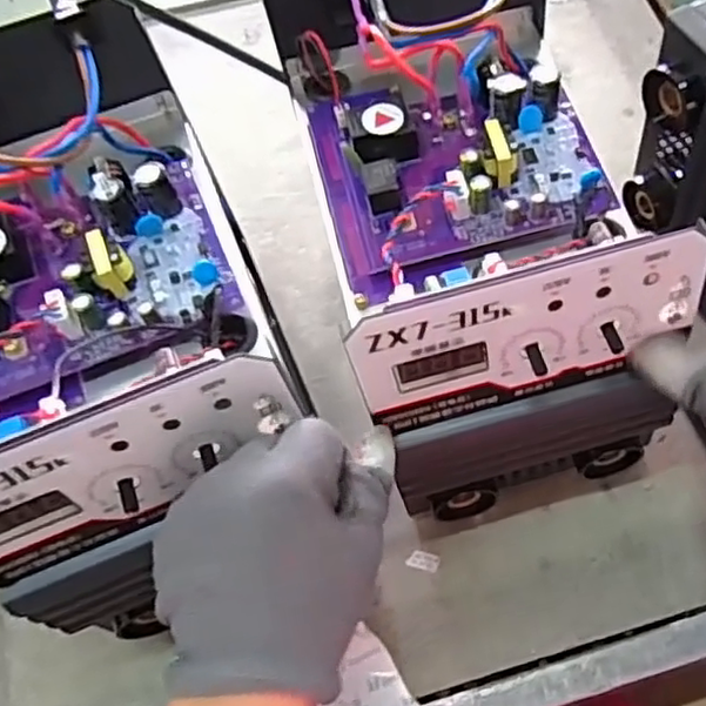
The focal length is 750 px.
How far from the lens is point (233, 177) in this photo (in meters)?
0.607

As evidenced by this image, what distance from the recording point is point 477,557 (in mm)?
420

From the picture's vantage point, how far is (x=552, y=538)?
0.417 metres

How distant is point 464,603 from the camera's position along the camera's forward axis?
16.04 inches

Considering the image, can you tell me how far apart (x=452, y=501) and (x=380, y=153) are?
188 millimetres

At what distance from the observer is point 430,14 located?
16.40 inches

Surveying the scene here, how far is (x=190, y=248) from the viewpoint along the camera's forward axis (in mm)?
386

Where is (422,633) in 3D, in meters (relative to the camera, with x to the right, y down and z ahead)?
(0.041, 0.157, 0.402)

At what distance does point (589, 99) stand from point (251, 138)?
27.1 cm

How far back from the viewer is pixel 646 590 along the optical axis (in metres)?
0.390

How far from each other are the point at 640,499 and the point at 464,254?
18.9cm

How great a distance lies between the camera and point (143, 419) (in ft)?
0.950

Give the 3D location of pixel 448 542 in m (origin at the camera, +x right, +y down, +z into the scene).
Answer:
(0.059, 0.113, 0.430)

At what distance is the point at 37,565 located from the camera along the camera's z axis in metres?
0.336

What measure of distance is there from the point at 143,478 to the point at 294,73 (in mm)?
255

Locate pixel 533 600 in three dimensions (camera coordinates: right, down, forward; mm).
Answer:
(104, 141, 400)

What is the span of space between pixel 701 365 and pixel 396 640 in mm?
222
